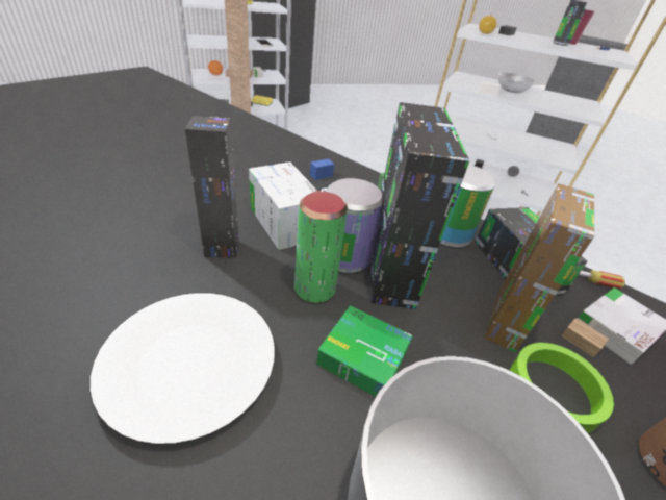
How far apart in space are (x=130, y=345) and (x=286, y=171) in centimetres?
32.0

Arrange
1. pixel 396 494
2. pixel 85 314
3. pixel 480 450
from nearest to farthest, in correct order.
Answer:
pixel 396 494 < pixel 480 450 < pixel 85 314

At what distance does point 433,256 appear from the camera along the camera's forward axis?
0.421 metres

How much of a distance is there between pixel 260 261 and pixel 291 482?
0.279 metres

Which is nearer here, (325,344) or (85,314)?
(325,344)

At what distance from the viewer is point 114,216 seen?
1.843ft

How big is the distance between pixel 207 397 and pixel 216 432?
0.035 meters

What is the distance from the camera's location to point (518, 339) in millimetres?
428

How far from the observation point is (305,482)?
31.2 cm

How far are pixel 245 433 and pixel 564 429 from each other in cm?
26.2

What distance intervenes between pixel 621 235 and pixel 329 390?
213.8 centimetres

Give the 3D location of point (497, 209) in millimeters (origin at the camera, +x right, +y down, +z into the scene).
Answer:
(249, -60, 565)

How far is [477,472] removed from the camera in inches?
12.96

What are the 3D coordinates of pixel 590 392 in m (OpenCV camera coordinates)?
(0.276, 0.152, 0.402)

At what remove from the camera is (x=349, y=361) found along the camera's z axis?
0.375 metres

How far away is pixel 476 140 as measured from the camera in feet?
5.331

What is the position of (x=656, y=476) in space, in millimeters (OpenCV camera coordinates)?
(293, 205, 340)

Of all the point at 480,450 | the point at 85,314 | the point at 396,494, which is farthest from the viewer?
the point at 85,314

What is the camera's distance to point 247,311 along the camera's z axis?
0.428m

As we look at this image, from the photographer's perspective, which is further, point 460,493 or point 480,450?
point 480,450

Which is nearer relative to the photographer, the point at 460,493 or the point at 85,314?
the point at 460,493

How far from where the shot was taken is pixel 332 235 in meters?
0.401

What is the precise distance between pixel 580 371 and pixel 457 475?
0.643 ft
